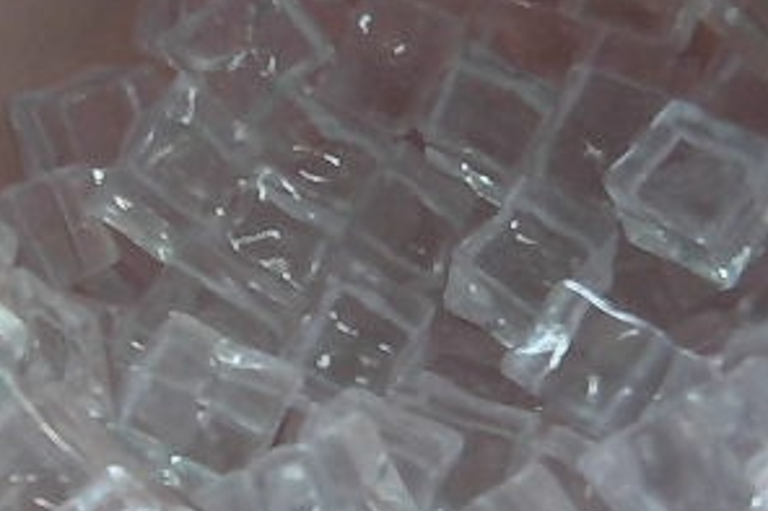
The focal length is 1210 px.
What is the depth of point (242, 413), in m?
0.192
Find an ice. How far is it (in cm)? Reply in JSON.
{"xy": [696, 195], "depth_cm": 20.4}
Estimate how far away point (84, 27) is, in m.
0.232
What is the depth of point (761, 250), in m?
0.202
